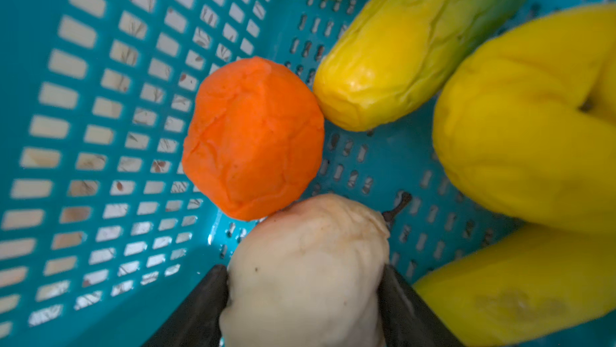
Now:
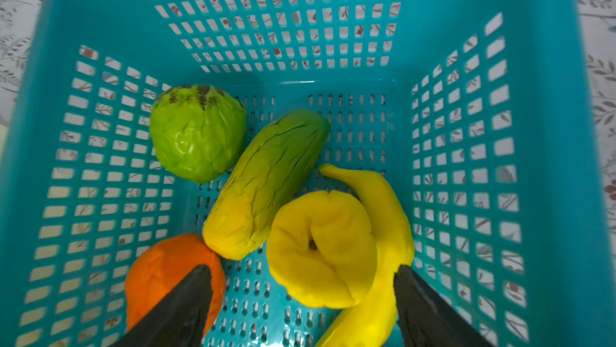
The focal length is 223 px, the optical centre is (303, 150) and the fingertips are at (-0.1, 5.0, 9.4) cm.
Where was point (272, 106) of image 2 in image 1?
out of view
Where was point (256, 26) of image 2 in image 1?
out of view
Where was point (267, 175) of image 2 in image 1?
out of view
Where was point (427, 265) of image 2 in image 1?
out of view
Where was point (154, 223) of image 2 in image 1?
[237, 45]
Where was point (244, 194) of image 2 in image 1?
[423, 3]
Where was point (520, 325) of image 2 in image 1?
out of view
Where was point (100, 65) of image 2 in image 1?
out of view
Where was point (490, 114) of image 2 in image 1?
out of view
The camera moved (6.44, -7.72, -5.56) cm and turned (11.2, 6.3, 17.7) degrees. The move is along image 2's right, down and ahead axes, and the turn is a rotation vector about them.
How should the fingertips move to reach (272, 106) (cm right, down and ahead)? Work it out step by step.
Match in image 1: out of view, so can't triangulate
Depth ≈ 21.0 cm
Right of the camera ≈ -3.0 cm
Down from the camera ≈ -3.9 cm
Offset = (right, down, depth) − fingertips = (-3.0, -3.9, 21.0) − (-0.1, 5.0, 9.4) = (-2.9, -8.9, 11.6) cm
Between the fingers? no
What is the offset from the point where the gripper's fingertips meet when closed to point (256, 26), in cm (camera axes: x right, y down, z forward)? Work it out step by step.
Match in image 1: out of view, so can't triangulate
Depth ≈ 16.1 cm
Right of the camera ≈ -3.4 cm
Down from the camera ≈ -8.4 cm
Offset = (right, down, depth) − fingertips = (-3.4, -8.4, 16.1) − (-0.1, 5.0, 9.4) = (-3.3, -13.4, 6.7) cm
Between the fingers? no
